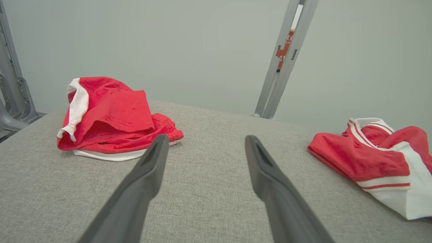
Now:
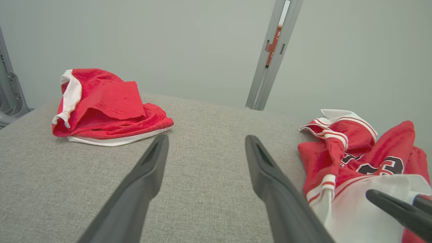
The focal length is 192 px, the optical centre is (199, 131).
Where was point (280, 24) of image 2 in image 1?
[293, 28]
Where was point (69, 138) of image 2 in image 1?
[75, 152]
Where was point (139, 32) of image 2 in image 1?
[148, 37]
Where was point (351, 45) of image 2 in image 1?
[366, 50]
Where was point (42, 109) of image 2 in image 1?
[48, 118]
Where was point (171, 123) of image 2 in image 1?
[181, 136]
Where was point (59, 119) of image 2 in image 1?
[64, 133]
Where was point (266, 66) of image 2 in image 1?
[277, 71]
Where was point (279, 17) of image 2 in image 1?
[291, 21]
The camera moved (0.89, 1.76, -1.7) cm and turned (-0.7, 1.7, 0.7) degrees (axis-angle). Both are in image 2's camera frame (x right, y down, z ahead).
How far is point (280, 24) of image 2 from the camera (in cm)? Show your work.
Same point in image 1: (293, 28)
Lens distortion: small
With the camera's turn undone = (293, 28) rotated by (0.7, -1.7, -0.7) degrees = (285, 25)
Shift in x = 285 - 280 = 5 px, too small to triangulate
Depth ~ 63.4 cm
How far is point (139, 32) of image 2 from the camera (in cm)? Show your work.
Same point in image 1: (148, 37)
Lens distortion: small
With the camera's turn undone = (148, 37) rotated by (0.7, -1.7, -0.7) degrees = (140, 34)
Shift in y = 34 - 32 = 2 px, too small to triangulate
Depth ~ 66.6 cm
